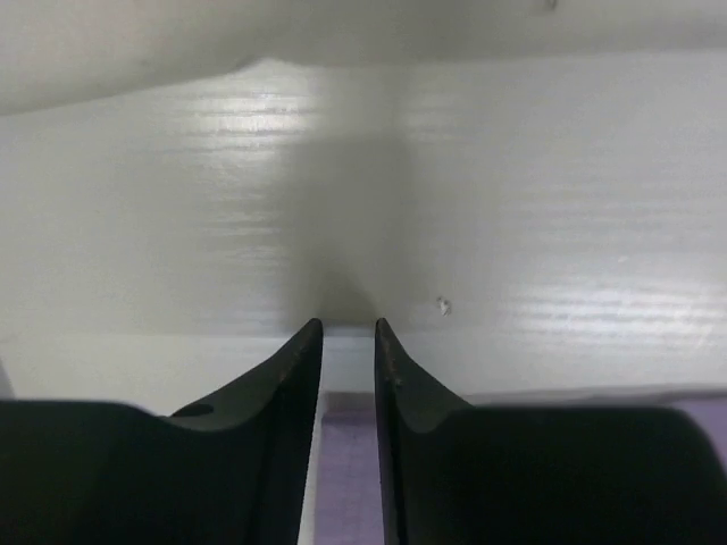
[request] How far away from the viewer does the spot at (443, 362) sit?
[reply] Approximately 15.7 cm
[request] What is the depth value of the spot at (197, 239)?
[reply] Approximately 13.7 cm
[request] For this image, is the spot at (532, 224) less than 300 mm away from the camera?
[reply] Yes
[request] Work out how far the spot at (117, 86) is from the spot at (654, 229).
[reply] Approximately 16.3 cm
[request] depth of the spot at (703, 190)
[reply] Approximately 13.3 cm
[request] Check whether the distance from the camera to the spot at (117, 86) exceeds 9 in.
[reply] No
